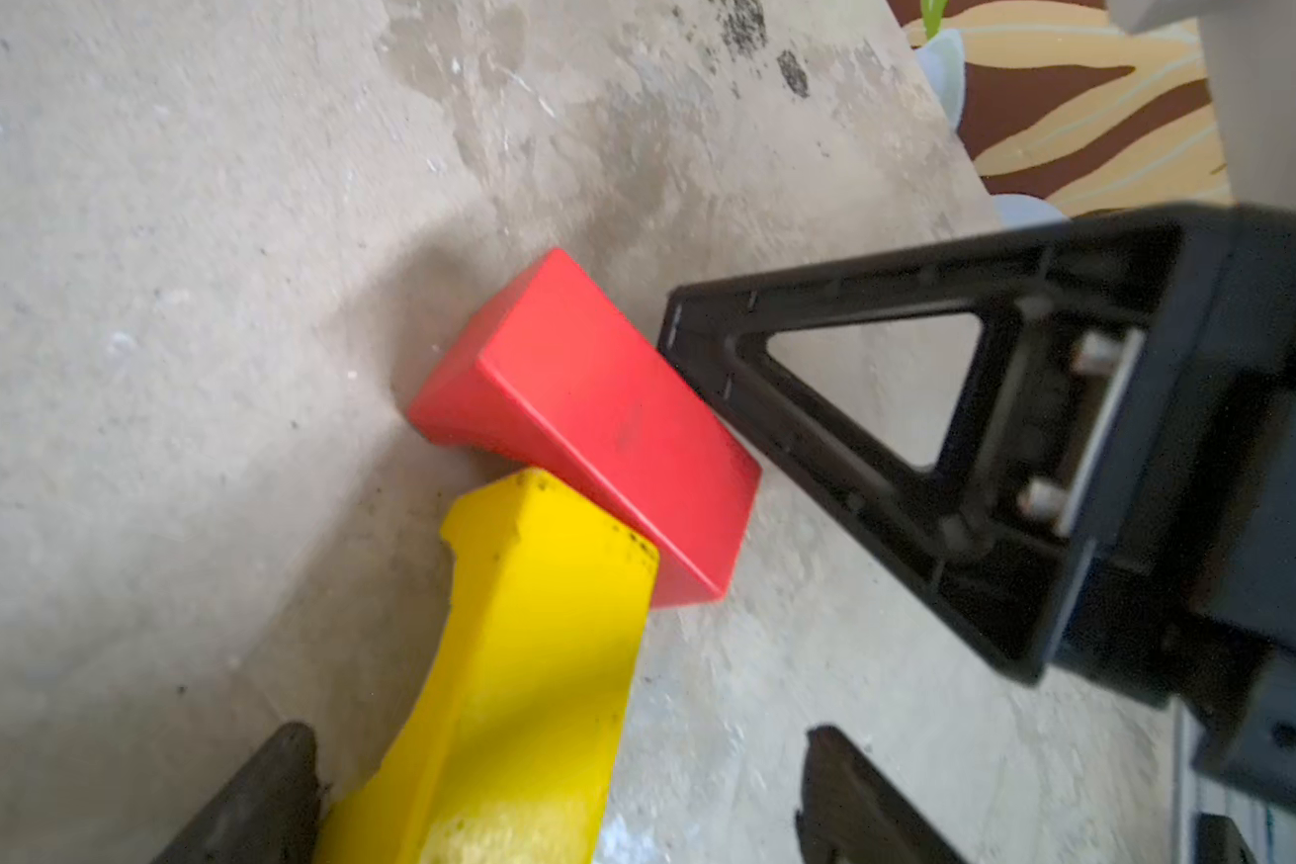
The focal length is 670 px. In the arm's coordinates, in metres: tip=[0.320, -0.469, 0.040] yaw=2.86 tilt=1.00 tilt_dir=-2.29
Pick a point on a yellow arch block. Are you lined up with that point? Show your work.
Yellow arch block: at (517, 678)
Going straight down, the gripper lands at: (554, 776)
Offset right in the image ~ -0.008 m
Offset up in the image ~ 0.012 m
Image right, in the arm's axes = (cos(yaw), sin(yaw)) = (cos(2.86), sin(2.86)) = (-0.961, 0.278)
Image up, in the arm's axes = (-sin(yaw), cos(yaw)) = (-0.278, -0.961)
Move = offset right * image right + offset up * image up = -0.008 * (-0.961, 0.278) + 0.012 * (-0.278, -0.961) = (0.004, -0.014) m
New position = tip + move = (0.320, -0.469) + (0.004, -0.014) = (0.324, -0.483) m
Length of the move = sqrt(0.004**2 + (-0.014)**2) = 0.015 m
Lined up (within 0.02 m)? 0.015 < 0.02, so yes
